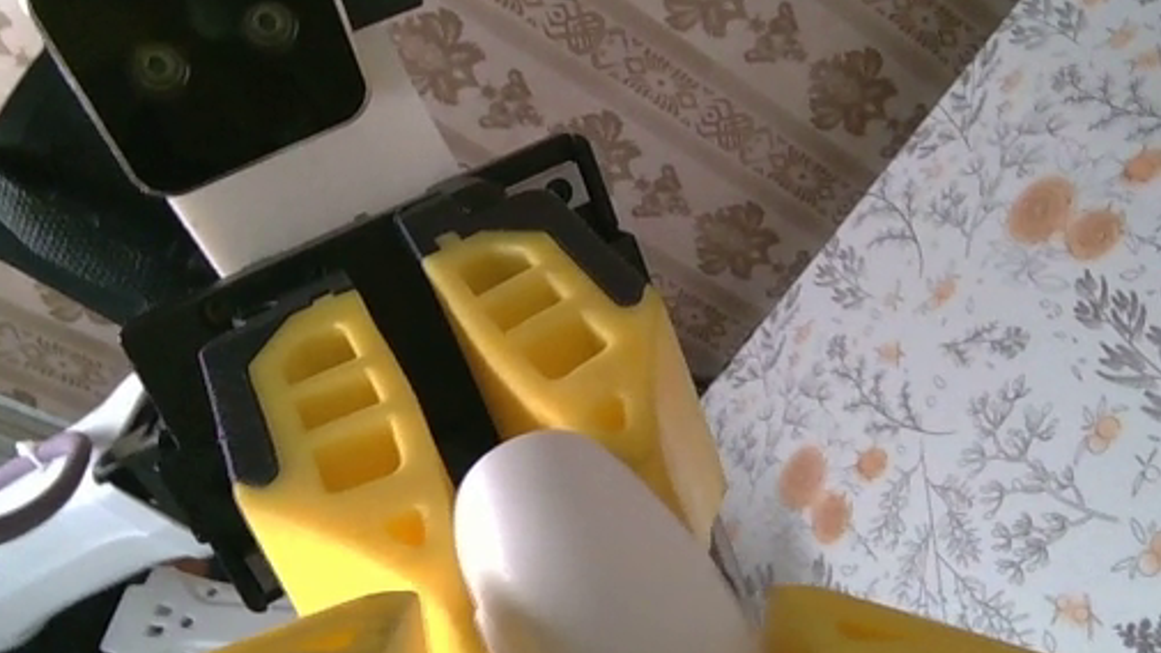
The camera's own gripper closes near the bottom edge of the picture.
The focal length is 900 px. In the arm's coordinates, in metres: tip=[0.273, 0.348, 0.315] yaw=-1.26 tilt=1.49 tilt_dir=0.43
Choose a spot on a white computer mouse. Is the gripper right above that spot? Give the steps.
White computer mouse: at (626, 649)
Going straight down, the gripper lands at: (595, 628)
Gap right in the image: about 0.010 m
Gap up in the image: about -0.011 m
Image right, in the arm's axes = (cos(yaw), sin(yaw)) = (cos(-1.26), sin(-1.26)) = (0.306, -0.952)
Image up, in the arm's axes = (-sin(yaw), cos(yaw)) = (0.952, 0.306)
Move = gap right * image right + gap up * image up = 0.010 * (0.306, -0.952) + (-0.011) * (0.952, 0.306) = (-0.007, -0.013) m
Goal = tip + move = (0.273, 0.348) + (-0.007, -0.013) = (0.266, 0.335) m
Length of the move = sqrt((-0.007)^2 + (-0.013)^2) = 0.015 m
Lined up (within 0.02 m)? 0.015 < 0.02, so yes
